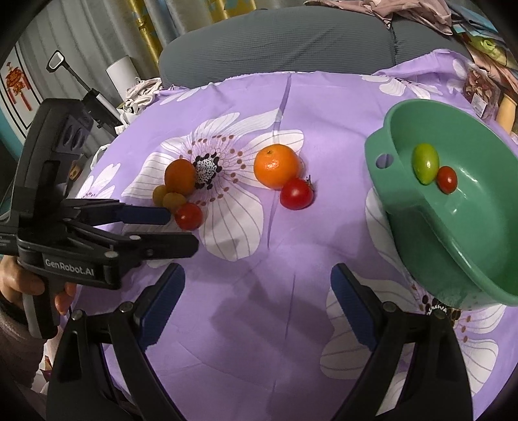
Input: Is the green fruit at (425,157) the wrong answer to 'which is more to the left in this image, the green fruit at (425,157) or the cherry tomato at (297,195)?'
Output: yes
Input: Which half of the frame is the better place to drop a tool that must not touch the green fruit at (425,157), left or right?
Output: left
